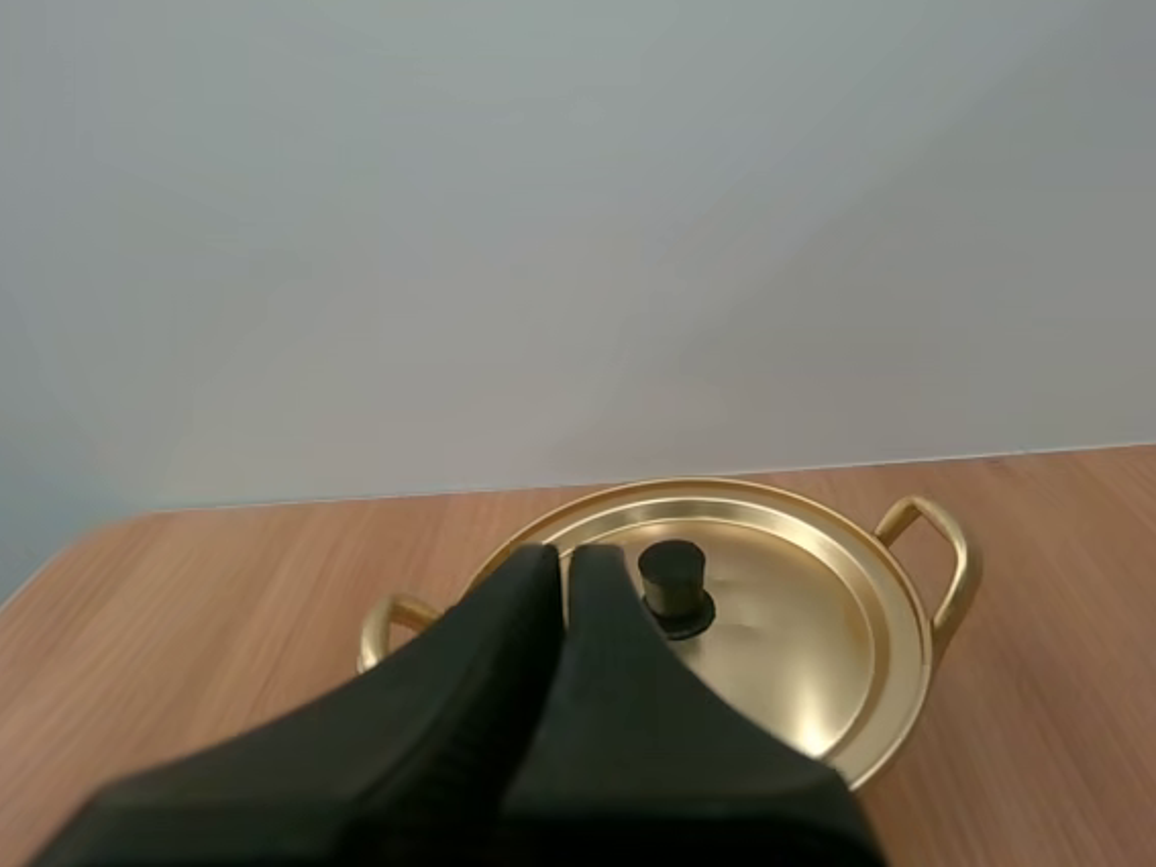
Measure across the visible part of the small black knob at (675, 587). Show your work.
Real size: about 3.3 cm
Edge pixels: (667, 542), (686, 638)
Apparent size = sqrt((686 - 667)^2 + (638 - 542)^2) = 98 px
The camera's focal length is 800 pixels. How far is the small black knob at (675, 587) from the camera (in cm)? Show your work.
Depth = focal length * real size / apparent size = 800 * 3.3 / 98 = 26.9 cm
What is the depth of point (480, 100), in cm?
37.1
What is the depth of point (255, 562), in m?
0.430
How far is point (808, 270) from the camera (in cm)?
41.8
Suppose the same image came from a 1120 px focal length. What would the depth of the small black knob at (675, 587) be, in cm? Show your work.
Depth = focal length * real size / apparent size = 1120 * 3.3 / 98 = 37.7 cm
